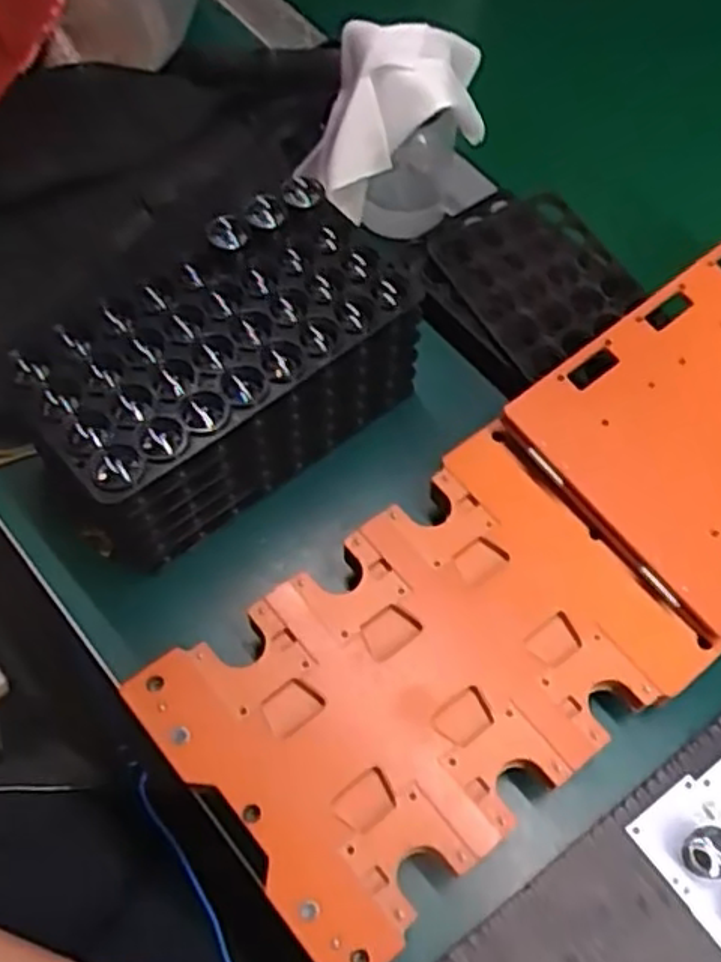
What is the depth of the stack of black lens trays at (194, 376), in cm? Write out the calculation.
Edges: (58, 499), (408, 261)
Actual size ≈ 22.6 cm
Apparent size = √((408 − 58)² + (499 − 261)²) = 423 px
Focal length ≈ 860 px
Depth = focal length × actual size / apparent size = 860 × 22.6 / 423 = 45.9 cm
